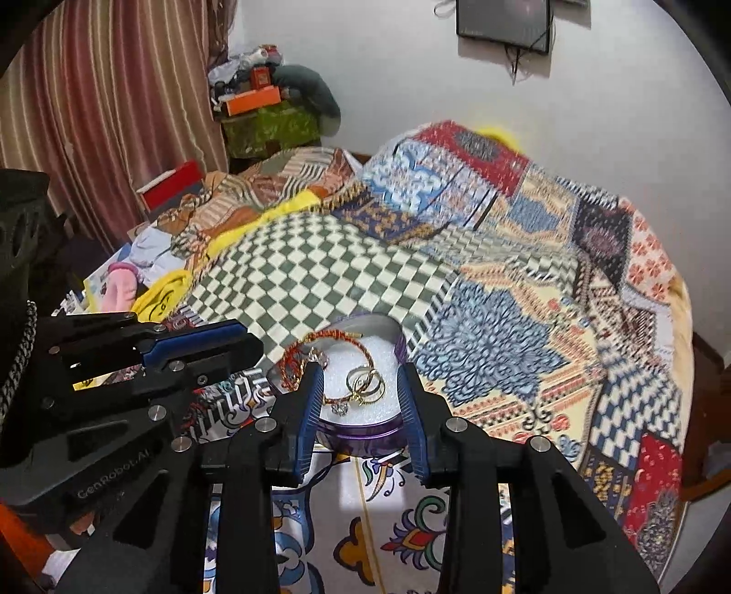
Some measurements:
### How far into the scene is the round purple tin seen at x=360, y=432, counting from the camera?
13.7 centimetres

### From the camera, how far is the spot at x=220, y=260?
31.7 centimetres

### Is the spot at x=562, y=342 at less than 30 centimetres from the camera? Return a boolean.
true

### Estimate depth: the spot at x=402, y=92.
111.9 centimetres

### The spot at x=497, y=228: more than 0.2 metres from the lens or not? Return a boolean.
true

